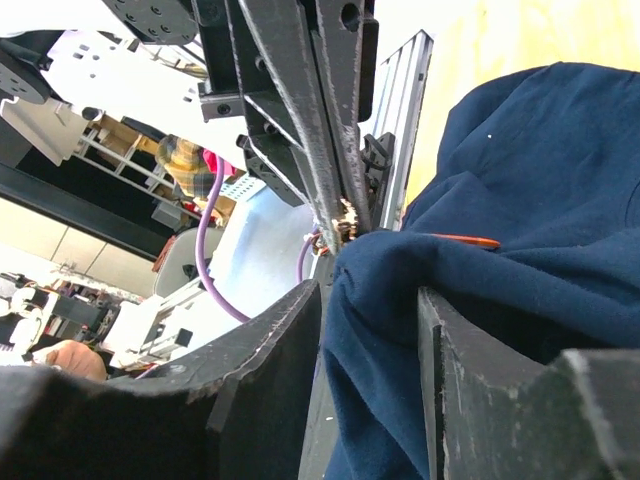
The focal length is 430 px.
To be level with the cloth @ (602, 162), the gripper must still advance thirteen centimetres.
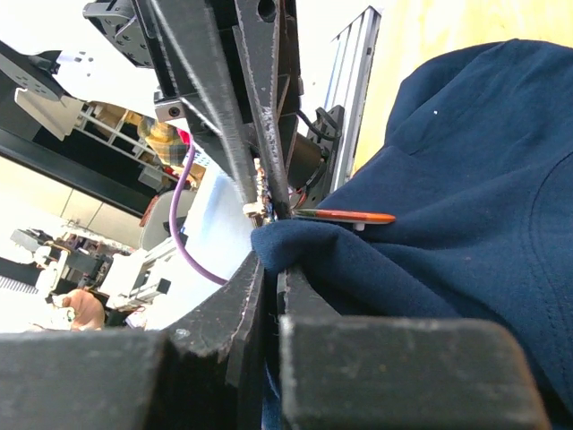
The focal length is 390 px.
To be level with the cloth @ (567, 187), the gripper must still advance four centimetres.
